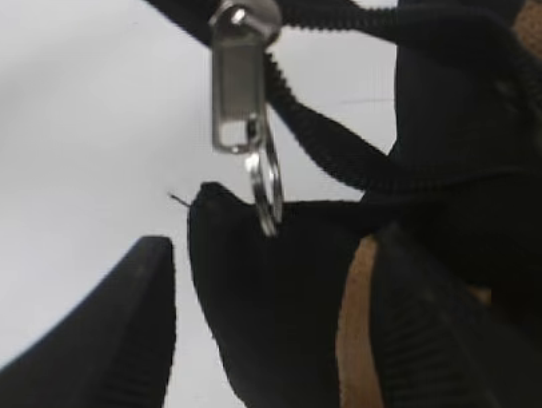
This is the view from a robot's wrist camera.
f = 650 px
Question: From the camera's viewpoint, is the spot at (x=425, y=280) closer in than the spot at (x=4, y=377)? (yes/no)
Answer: no

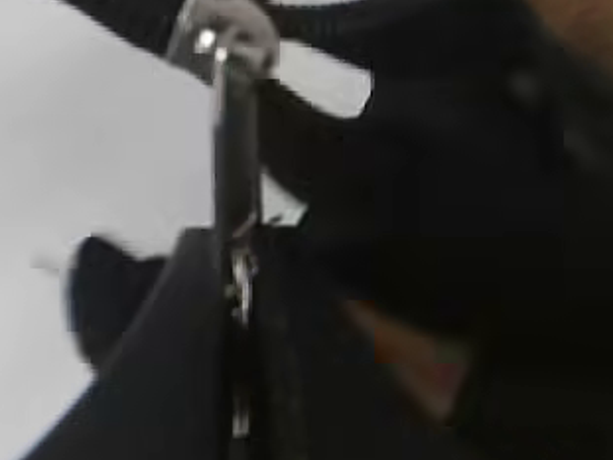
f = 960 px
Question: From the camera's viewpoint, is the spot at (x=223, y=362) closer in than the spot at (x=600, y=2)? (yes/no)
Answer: yes

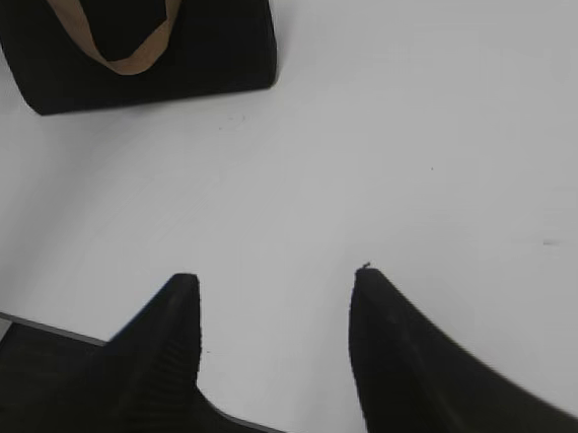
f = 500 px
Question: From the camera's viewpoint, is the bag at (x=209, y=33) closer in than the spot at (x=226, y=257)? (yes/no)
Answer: no

